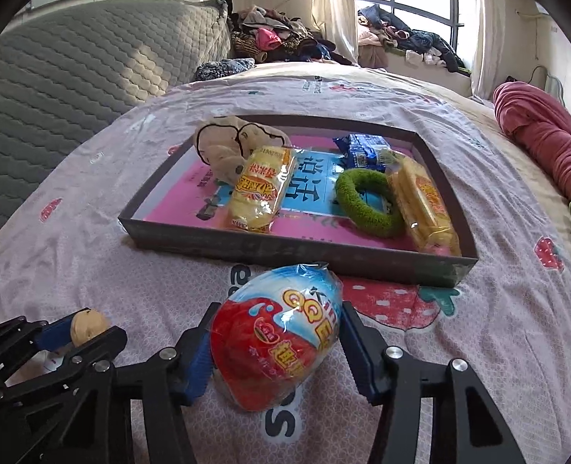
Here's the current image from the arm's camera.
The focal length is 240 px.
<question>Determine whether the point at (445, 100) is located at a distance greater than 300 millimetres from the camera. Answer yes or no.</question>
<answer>Yes</answer>
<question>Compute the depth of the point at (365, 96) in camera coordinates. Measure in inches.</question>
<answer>19.0</answer>
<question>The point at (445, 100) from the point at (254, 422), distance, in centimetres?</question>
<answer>113.3</answer>
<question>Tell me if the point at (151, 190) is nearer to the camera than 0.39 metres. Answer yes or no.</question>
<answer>Yes</answer>
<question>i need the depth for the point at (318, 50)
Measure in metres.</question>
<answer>1.378</answer>
